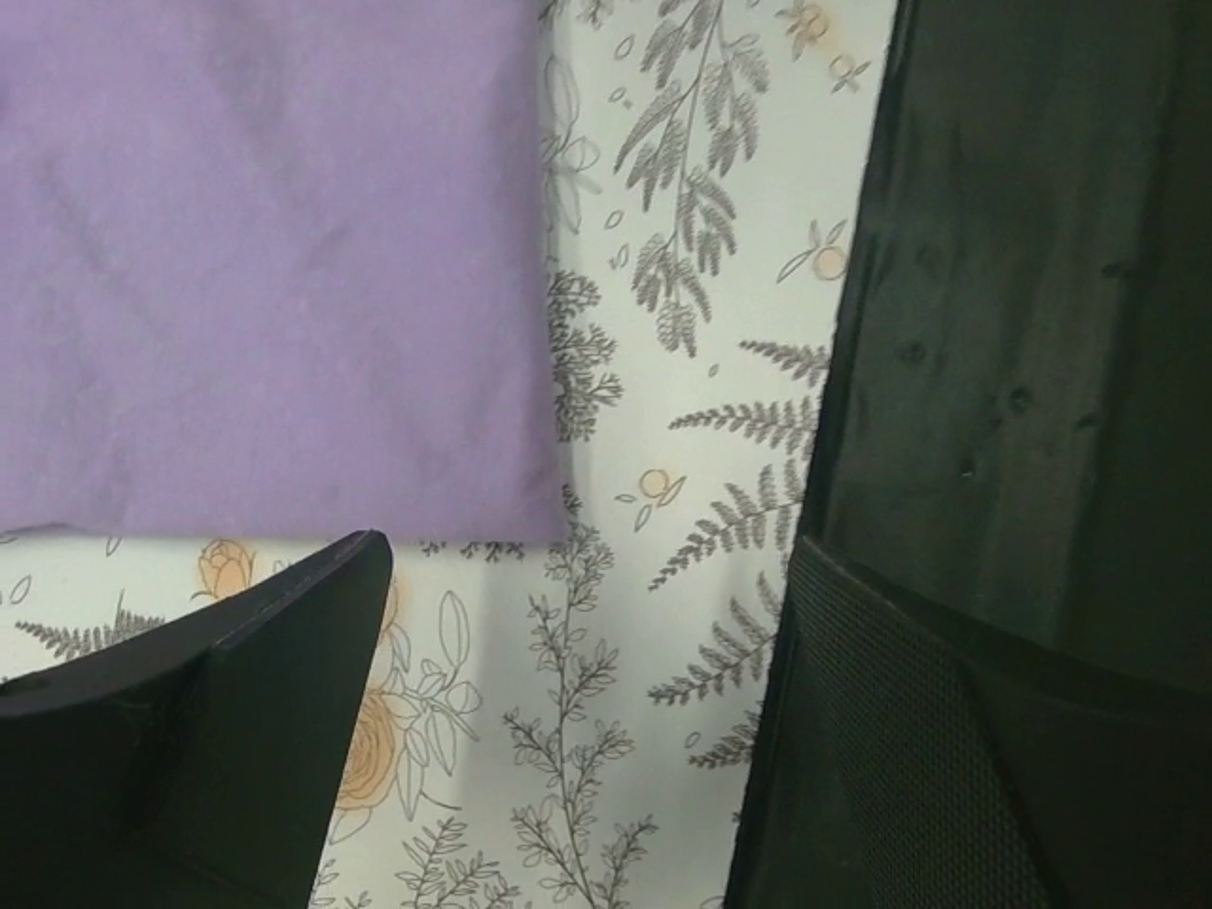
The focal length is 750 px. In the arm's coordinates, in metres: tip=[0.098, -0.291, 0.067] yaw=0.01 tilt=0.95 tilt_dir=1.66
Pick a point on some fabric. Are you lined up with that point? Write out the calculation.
Fabric: at (275, 332)
Where the gripper would land if lowered straight down: (606, 540)
Gap right in the image ≈ -0.087 m
Gap up in the image ≈ 0.055 m
Image right, in the arm's axes = (cos(yaw), sin(yaw)) = (cos(0.01), sin(0.01)) = (1.000, 0.010)
Image up, in the arm's axes = (-sin(yaw), cos(yaw)) = (-0.010, 1.000)
Move = gap right × image right + gap up × image up = -0.087 × (1.000, 0.010) + 0.055 × (-0.010, 1.000) = (-0.088, 0.054) m
Goal = tip + move = (0.098, -0.291) + (-0.088, 0.054) = (0.010, -0.237) m
Length of the move = √((-0.088)² + 0.054²) = 0.103 m
Lined up (within 0.02 m)? 0.103 ≥ 0.02, so no
